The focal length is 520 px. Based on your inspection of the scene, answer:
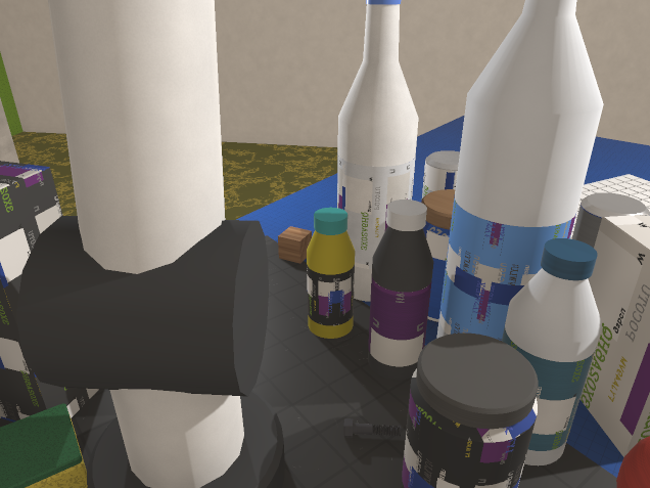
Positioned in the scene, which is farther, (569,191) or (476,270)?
(476,270)

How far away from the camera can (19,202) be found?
0.333 metres

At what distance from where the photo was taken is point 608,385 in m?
0.386

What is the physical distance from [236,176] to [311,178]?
0.422m

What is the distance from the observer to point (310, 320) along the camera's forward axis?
49.9 centimetres

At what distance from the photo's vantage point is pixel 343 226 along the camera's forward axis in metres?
0.451

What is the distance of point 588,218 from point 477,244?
0.130 meters

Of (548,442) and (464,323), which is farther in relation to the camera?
(464,323)

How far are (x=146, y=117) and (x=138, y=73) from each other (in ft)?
0.060

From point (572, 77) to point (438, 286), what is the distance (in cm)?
22.7

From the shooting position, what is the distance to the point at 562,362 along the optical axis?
32.3cm

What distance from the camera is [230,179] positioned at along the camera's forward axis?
286.8 cm

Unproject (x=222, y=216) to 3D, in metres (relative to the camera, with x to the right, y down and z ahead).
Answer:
(-0.055, -0.015, 0.275)

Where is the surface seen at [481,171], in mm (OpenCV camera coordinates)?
(108, -50, 355)

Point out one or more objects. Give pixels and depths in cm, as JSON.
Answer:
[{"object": "bottle", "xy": [375, 139], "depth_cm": 46.5}, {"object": "jar", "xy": [469, 414], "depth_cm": 27.8}, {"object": "cube", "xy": [293, 244], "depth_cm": 60.9}]

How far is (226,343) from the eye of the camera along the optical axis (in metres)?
0.242

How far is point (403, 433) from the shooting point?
394mm

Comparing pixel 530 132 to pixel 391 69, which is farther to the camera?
pixel 391 69
